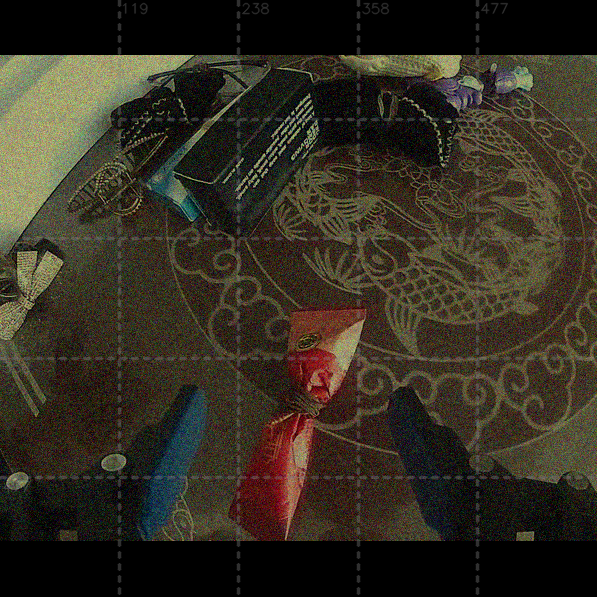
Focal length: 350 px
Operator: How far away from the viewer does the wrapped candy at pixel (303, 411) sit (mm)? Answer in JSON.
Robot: {"value_mm": 157}
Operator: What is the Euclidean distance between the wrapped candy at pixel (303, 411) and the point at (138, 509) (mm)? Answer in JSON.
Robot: {"value_mm": 103}
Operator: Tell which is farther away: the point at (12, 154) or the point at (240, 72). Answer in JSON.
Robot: {"value": "point at (240, 72)"}
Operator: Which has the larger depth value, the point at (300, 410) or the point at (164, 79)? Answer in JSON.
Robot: {"value": "point at (164, 79)"}
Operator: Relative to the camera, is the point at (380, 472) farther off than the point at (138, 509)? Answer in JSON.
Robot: {"value": true}
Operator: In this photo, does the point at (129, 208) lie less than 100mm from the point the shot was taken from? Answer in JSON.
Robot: {"value": false}
